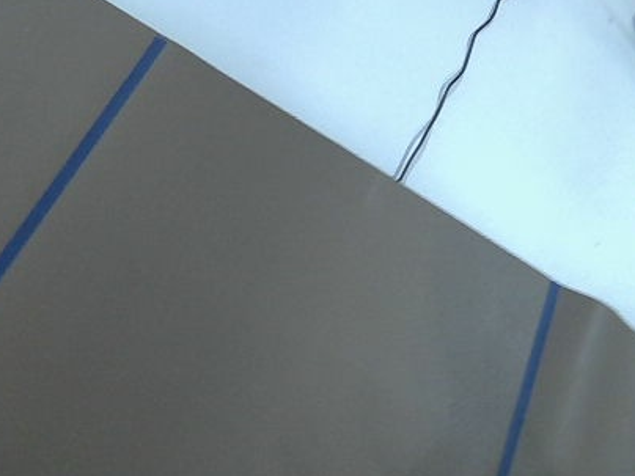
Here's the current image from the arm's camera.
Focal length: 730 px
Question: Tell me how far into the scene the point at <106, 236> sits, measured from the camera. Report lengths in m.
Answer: 0.518m

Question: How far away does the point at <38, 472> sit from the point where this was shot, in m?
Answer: 0.456m

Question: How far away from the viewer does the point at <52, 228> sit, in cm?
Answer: 50.4cm

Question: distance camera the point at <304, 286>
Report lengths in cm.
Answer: 57.1cm

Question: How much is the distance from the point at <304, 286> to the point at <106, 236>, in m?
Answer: 0.155m

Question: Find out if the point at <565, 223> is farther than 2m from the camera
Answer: no

